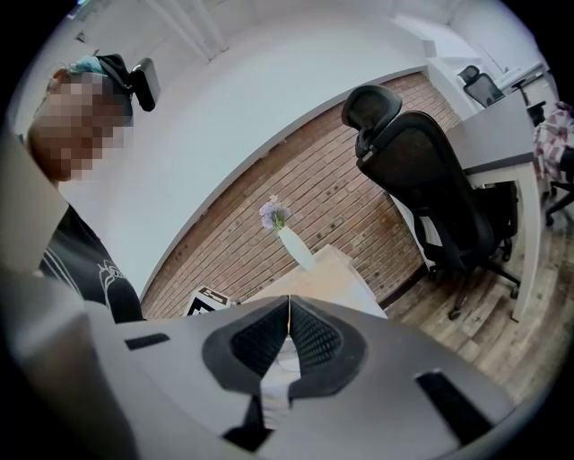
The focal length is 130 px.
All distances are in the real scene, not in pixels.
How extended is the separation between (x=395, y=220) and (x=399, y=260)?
0.291 metres

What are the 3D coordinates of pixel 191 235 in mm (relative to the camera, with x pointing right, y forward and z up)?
(-805, 989, -55)

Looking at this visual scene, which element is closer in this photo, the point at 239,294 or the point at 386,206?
the point at 386,206

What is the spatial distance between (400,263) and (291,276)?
814 millimetres

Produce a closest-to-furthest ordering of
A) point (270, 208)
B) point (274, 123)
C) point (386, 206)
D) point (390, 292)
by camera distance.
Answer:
point (270, 208) → point (274, 123) → point (386, 206) → point (390, 292)

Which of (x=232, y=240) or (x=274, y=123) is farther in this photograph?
(x=232, y=240)

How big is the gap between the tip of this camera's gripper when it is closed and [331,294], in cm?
26.1

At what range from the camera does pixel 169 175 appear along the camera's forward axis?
0.819 meters

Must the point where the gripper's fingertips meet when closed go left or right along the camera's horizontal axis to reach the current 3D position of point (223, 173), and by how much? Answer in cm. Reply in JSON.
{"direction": "left", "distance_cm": 39.8}

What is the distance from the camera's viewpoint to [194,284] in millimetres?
1039

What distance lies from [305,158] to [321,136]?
0.202m

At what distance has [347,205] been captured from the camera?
2.682ft

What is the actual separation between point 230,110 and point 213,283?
4.337 ft

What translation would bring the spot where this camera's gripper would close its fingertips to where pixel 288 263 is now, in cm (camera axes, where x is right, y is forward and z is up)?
(0.8, 79.6, -18.1)

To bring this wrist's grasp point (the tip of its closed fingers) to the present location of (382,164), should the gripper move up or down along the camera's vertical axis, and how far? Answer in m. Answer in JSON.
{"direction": "up", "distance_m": 0.305}

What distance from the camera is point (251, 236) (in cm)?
92.2

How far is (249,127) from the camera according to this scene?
72.4cm

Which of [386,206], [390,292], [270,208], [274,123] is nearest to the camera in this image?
[270,208]

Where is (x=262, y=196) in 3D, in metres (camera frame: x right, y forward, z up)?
(-0.174, 0.888, 0.222)

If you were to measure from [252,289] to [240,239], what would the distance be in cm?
39.2

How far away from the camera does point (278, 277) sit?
3.024ft

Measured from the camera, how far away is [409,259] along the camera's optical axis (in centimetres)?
79.4

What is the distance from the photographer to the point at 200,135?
762 mm

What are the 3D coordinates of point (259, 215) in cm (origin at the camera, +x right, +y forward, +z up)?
(-19.4, 90.2, 9.5)

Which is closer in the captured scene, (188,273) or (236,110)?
(236,110)

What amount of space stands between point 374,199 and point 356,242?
0.990 ft

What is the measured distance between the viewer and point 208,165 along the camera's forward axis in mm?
776
